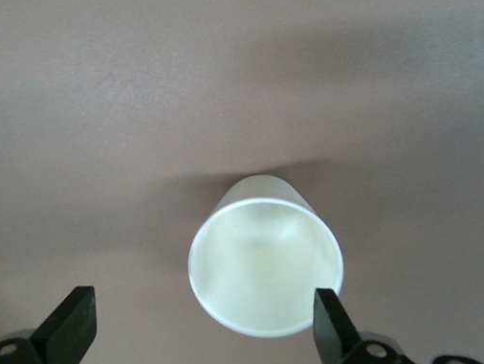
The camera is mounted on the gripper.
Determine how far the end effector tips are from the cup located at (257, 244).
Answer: 10.8 cm
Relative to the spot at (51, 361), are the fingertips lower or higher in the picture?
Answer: higher
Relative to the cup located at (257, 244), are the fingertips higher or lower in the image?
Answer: lower
